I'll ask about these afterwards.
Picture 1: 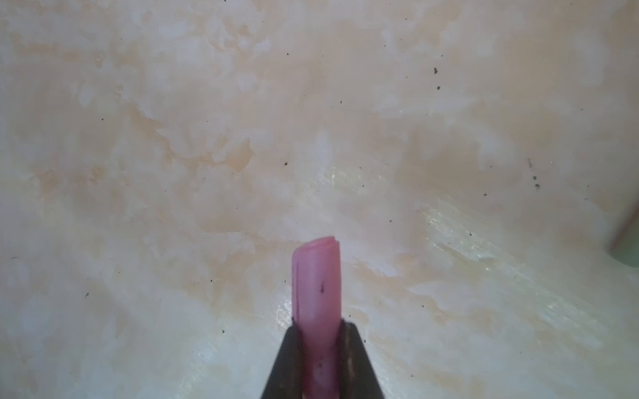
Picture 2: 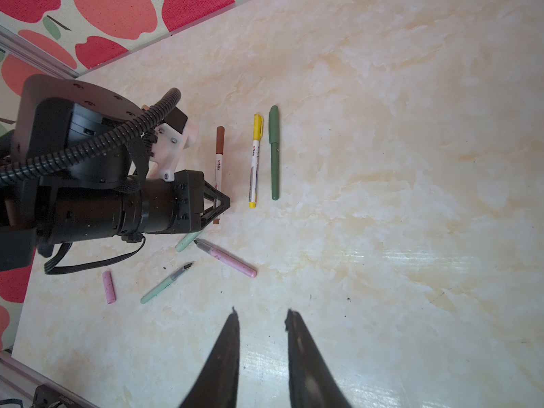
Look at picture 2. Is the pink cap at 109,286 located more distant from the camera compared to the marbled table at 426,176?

yes

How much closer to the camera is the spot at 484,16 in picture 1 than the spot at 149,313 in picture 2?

241 millimeters

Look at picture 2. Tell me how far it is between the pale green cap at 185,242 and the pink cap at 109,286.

198 millimeters

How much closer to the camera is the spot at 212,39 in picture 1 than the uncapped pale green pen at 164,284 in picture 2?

187 millimeters

